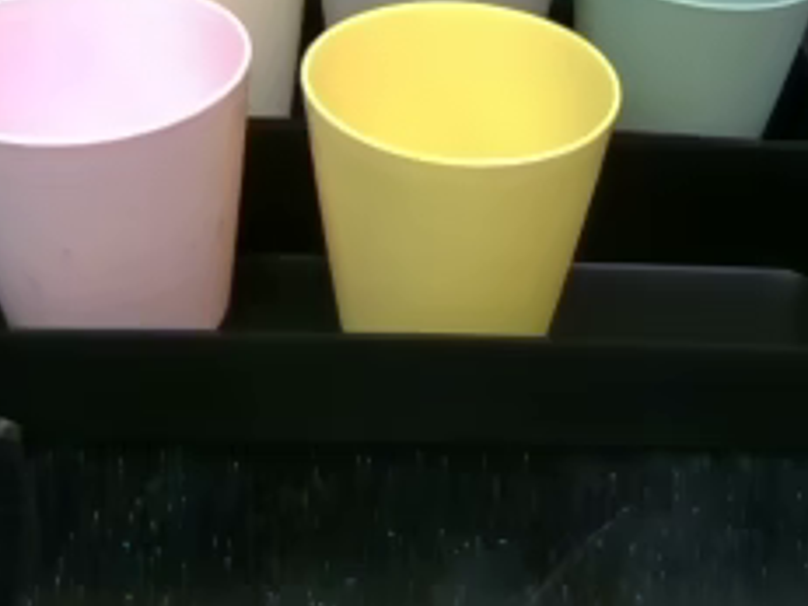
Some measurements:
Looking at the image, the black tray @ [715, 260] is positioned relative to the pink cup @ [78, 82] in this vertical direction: down.
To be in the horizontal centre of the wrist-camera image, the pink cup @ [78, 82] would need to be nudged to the right.
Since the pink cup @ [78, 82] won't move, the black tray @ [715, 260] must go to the left in the image to meet it.
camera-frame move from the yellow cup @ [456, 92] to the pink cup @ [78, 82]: 0.096 m left, 0.002 m up and 0.013 m back
